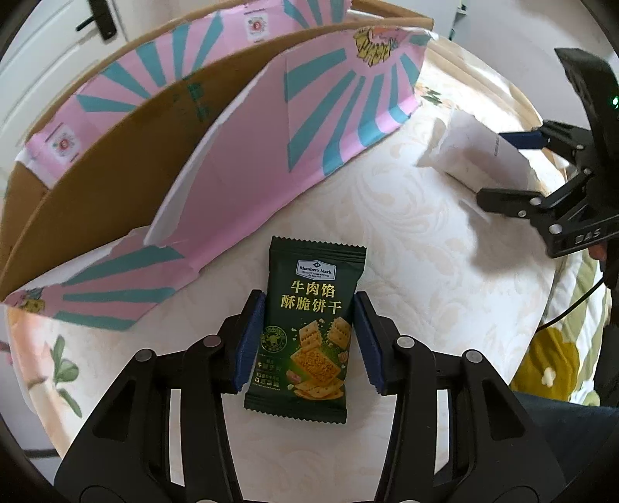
Q1. The cardboard box at [116, 163] — depth in mm? Tell me briefly.
A1. Looks like 58 millimetres.

Q2. Which is farther away in this picture, pixel [318, 415] or pixel [166, 105]? Tell me briefly.
A2. Pixel [318, 415] is further.

Q3. What's the distance to pixel [224, 242] from the camera position in mm? Tell me briefly.
A3. About 138 millimetres from the camera.

Q4. Tell me which of pixel [282, 293] and pixel [320, 229] is more distant from the lens. Tell me briefly.
A4. Pixel [320, 229] sits farther back.

Q5. How far away does pixel [121, 227] sit from the point where this was shot in mm? Tell me briefly.
A5. Pixel [121, 227] sits about 76 millimetres away.

Q6. Let me know the depth of pixel [480, 312]. (Unit: mm) Tell me briefly.
A6. Roughly 129 millimetres.

